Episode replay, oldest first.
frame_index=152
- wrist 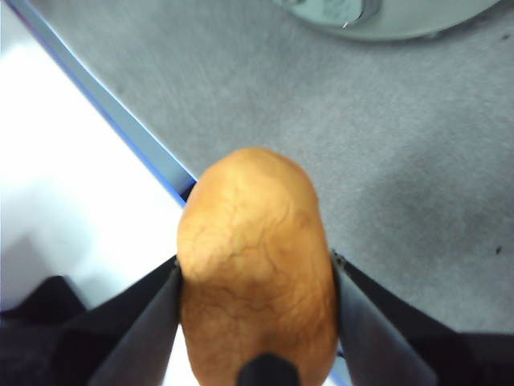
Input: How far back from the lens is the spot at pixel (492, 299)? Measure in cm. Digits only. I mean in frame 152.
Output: 27.3
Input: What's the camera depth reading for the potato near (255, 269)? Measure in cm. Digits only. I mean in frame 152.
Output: 10.2
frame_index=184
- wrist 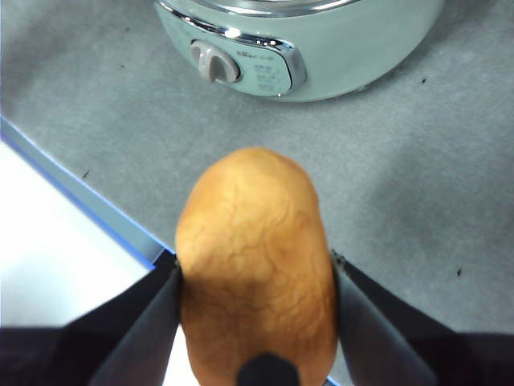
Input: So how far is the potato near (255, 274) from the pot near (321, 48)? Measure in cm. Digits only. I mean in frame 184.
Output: 18.9
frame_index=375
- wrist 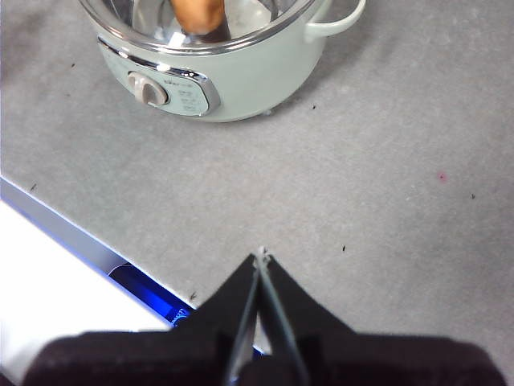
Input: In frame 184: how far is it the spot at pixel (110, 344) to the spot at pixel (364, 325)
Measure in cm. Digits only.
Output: 6.4
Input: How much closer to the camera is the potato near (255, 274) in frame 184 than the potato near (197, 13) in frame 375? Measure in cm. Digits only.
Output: 25.8
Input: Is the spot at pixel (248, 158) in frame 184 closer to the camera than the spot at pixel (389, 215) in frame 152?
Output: yes
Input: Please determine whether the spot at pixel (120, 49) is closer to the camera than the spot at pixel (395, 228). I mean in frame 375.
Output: yes
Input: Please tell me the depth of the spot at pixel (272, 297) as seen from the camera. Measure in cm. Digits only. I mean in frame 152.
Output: 10.1
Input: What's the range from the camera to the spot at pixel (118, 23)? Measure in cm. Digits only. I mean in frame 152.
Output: 35.7
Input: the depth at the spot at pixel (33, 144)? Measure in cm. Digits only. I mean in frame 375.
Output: 42.6
